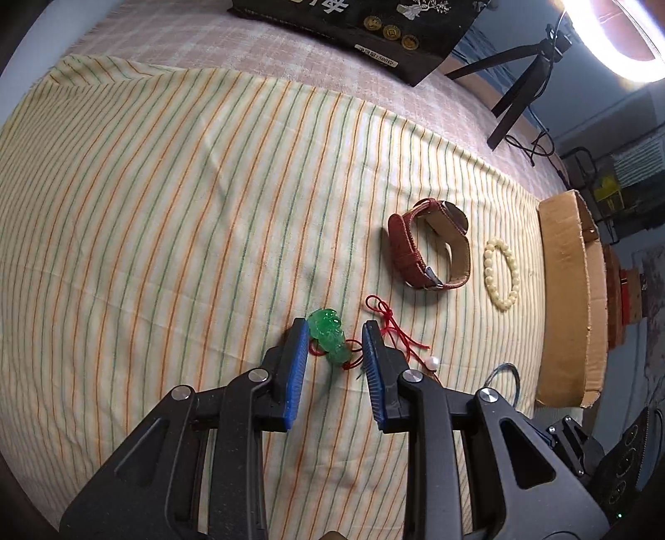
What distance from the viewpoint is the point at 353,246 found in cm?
14.2

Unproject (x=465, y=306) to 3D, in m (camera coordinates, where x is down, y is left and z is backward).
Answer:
(0.032, -0.095, -0.165)

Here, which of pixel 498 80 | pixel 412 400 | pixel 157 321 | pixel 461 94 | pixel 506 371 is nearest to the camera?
pixel 412 400

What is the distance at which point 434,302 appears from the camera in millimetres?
155

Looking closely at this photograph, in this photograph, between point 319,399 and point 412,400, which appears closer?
point 412,400

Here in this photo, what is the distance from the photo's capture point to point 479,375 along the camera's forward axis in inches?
6.24

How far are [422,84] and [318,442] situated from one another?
33.8 centimetres

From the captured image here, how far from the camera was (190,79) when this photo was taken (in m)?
0.120

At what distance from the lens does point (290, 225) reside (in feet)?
0.430

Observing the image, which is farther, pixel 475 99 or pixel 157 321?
pixel 475 99

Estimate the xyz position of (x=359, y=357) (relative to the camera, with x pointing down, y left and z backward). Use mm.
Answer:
(50, -14, -129)

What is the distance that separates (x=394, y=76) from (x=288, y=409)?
0.929 ft

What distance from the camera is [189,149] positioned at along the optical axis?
0.382 feet

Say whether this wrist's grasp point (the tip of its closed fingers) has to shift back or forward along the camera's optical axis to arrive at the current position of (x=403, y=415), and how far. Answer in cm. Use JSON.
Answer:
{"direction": "back", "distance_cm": 6.5}

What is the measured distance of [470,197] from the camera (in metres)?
0.194

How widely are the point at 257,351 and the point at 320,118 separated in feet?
0.484

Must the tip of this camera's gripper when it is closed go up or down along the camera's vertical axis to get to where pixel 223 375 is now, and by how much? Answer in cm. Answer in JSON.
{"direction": "down", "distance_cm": 1.7}

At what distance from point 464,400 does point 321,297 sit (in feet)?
0.274

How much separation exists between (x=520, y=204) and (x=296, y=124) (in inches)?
9.94

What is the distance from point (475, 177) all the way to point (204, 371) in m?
0.255

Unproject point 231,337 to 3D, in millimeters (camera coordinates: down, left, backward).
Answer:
(35, 47, -108)

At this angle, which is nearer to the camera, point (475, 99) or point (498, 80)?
point (475, 99)

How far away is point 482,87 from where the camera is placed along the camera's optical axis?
1.022ft

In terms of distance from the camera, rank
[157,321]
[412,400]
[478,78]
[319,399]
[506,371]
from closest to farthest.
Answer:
[412,400]
[157,321]
[319,399]
[506,371]
[478,78]

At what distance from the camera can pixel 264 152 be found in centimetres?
13.4

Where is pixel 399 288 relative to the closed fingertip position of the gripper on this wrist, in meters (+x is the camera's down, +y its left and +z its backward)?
(-0.019, -0.039, -0.017)

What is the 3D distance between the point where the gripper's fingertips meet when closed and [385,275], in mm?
44
